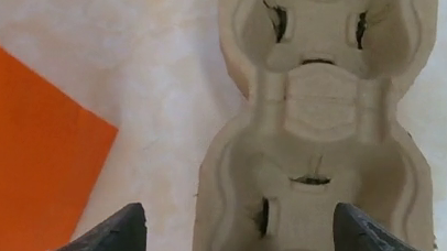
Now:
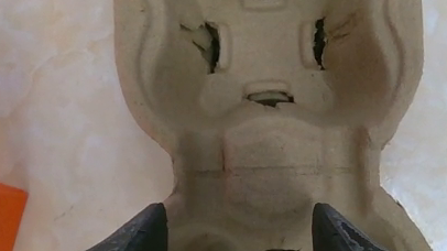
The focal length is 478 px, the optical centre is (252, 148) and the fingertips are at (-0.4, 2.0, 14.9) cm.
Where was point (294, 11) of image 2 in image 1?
[344, 4]
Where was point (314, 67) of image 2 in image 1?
[355, 46]
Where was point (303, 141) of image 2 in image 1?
[344, 81]
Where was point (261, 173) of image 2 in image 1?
[312, 100]
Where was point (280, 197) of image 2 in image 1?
[323, 118]
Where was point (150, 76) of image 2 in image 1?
[240, 28]
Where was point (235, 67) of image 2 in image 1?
[296, 40]
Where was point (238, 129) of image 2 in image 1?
[299, 69]
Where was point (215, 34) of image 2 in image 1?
[283, 16]
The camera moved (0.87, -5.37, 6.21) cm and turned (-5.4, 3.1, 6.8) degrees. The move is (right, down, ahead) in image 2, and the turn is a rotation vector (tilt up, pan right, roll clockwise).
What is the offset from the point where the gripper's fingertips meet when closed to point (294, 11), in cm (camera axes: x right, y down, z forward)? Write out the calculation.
Same point in image 1: (344, 4)
Lens distortion: small
Without the rotation = (344, 4) rotated by (5.4, -3.1, -6.8) degrees = (299, -54)
Parallax in y = -54 - 11 = -65 px
Pixels from centre = -54 - 148 = -202 px
Depth = (focal length · move down - pixels from centre · move ahead) / parallax = (478 · (-5.37) - (-202) · 6.21) / (-65) = (-2566.86 - (-1254.42)) / (-65) = -1312.44 / (-65) = 20.2 cm
Right of the camera = (x - centre x) · depth / focal length = (294 - 252) · 20.2 / 478 = 1.8 cm
Down from the camera = (y - centre y) · depth / focal length = (11 - 148) · 20.2 / 478 = -5.8 cm
Offset = (right, down, depth) - fingertips = (1.8, -5.8, 20.2) - (-0.4, 2.0, 14.9) = (2.2, -7.8, 5.3) cm
If I closed now, would that point be between the fingertips? no
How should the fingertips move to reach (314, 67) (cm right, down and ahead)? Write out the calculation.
Same point in image 1: (355, 46)
Lens distortion: small
Without the rotation = (355, 46) rotated by (5.4, -3.1, -6.8) degrees = (315, -11)
Parallax in y = -11 - 67 = -78 px
Pixels from centre = -11 - 148 = -159 px
Depth = (focal length · move down - pixels from centre · move ahead) / parallax = (478 · (-5.37) - (-159) · 6.21) / (-78) = (-2566.86 - (-987.39)) / (-78) = -1579.47 / (-78) = 20.2 cm
Right of the camera = (x - centre x) · depth / focal length = (314 - 252) · 20.2 / 478 = 2.6 cm
Down from the camera = (y - centre y) · depth / focal length = (67 - 148) · 20.2 / 478 = -3.4 cm
Offset = (right, down, depth) - fingertips = (2.6, -3.4, 20.2) - (-0.4, 2.0, 14.9) = (3.0, -5.4, 5.3) cm
If I closed now, would that point be between the fingertips? no
